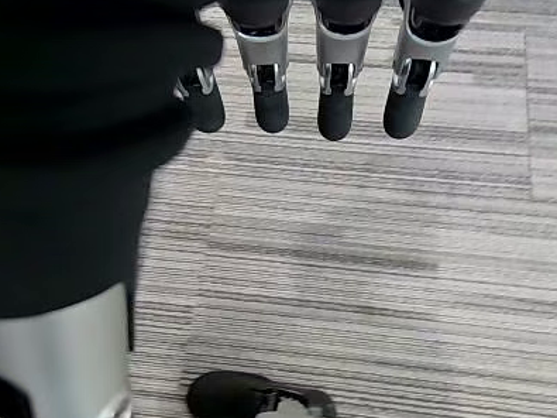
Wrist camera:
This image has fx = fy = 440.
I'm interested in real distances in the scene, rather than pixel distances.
Query: How far apart, point to point, are pixel (x=195, y=54) and pixel (x=380, y=161)? Reply in plain English.
Result: approx 60 cm
Query: Which one's nearer, pixel (x=380, y=161) or pixel (x=79, y=396)? Reply in plain English.
Result: Pixel (x=79, y=396), by the look of it.
Query: depth of pixel (x=498, y=6) relative to pixel (x=412, y=349), how much more
Reply in plain English.
Result: Close to 16 cm.
Query: Compute the depth of pixel (x=530, y=126) in camera coordinates. Reply in plain English.
Result: Around 64 cm.
Query: Please verify whether the lens is less than 30 cm from pixel (x=381, y=205). Write 1 for yes and 0 for no.
Result: 0
